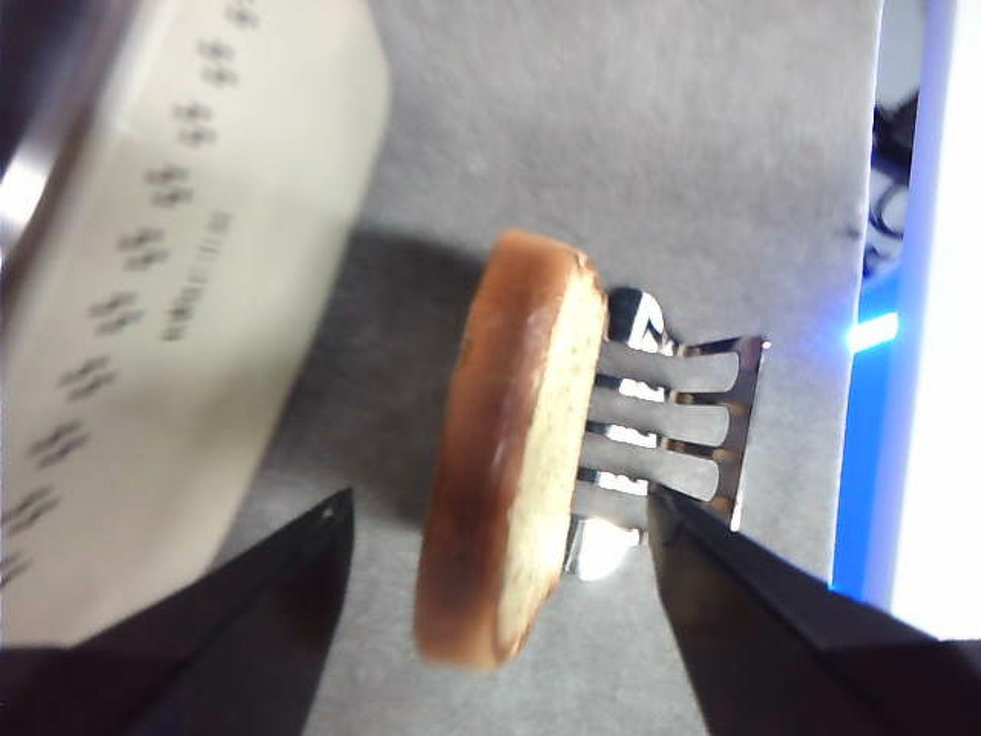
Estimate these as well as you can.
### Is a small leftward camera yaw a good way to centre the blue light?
no

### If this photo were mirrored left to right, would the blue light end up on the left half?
yes

